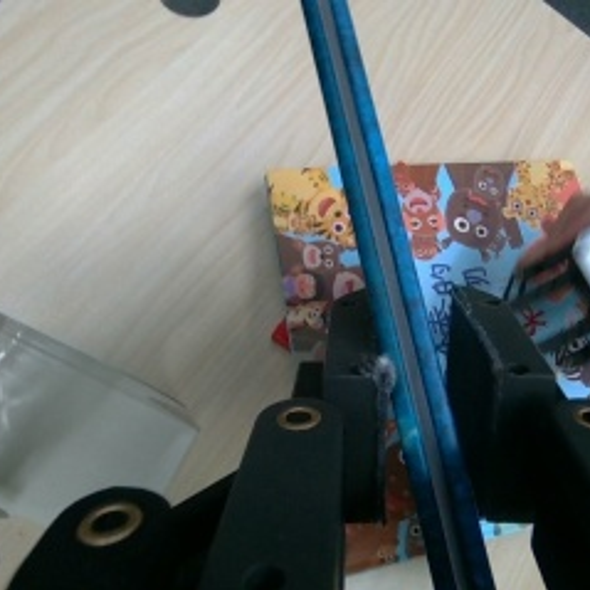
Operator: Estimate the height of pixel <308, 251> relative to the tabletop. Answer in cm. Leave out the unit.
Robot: 3.1
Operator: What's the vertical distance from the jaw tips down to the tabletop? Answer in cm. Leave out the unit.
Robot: 26.7
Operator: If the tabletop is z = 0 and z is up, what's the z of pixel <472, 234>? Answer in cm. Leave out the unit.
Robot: 3.2
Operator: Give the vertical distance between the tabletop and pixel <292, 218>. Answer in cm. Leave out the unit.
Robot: 3.0
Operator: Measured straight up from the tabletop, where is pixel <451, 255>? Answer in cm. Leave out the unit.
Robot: 3.2
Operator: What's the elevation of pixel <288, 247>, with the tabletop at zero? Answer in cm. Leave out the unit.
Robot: 3.1
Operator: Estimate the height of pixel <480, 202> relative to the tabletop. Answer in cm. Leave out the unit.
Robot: 3.1
